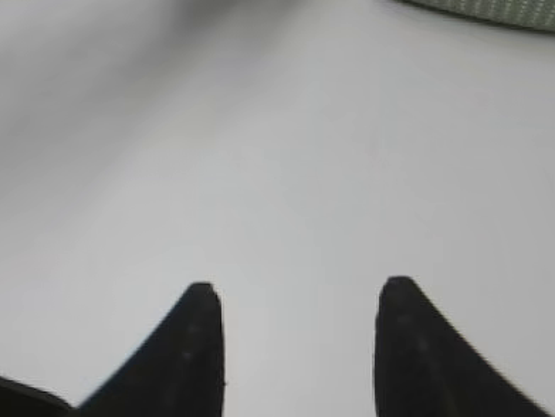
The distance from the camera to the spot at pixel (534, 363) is 34.6 centimetres.
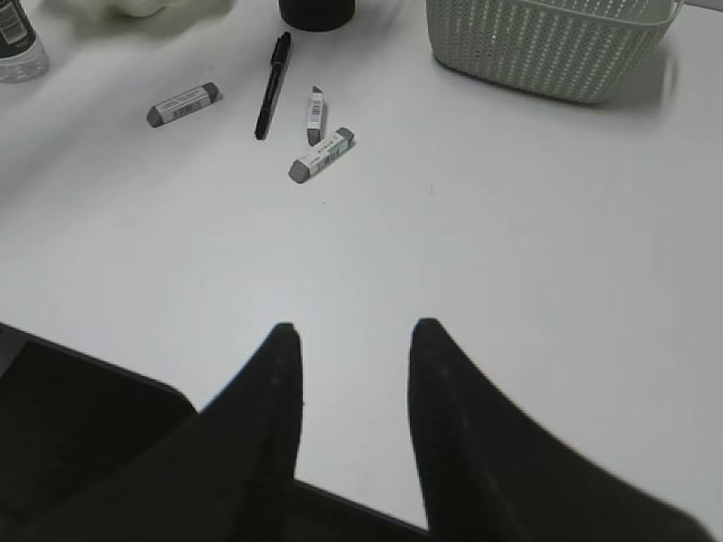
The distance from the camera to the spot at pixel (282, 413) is 9.3 centimetres.
